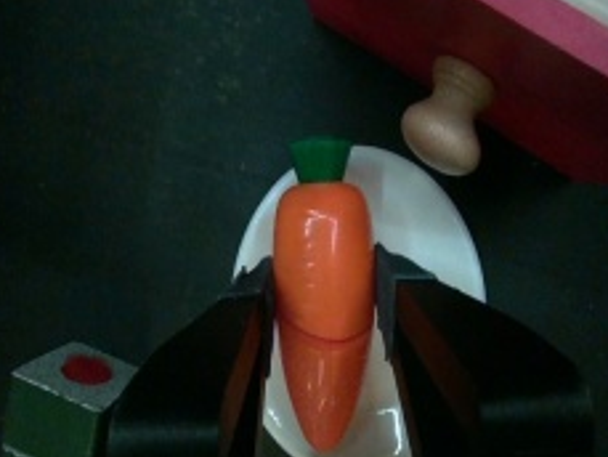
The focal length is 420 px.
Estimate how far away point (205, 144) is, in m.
0.20
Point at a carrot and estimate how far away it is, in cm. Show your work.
Location: (322, 248)
Edge pixels: (277, 294), (373, 294)
Size in pixels = 373 - 277 = 96 px
Actual size ≈ 3.0 cm
Distance from the camera = focal length × actual size / size in pixels = 420 × 3.0 / 96 = 13.1 cm
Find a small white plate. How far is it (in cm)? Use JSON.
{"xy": [412, 216], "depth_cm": 16.9}
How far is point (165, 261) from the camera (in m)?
0.20
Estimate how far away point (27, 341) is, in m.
0.22
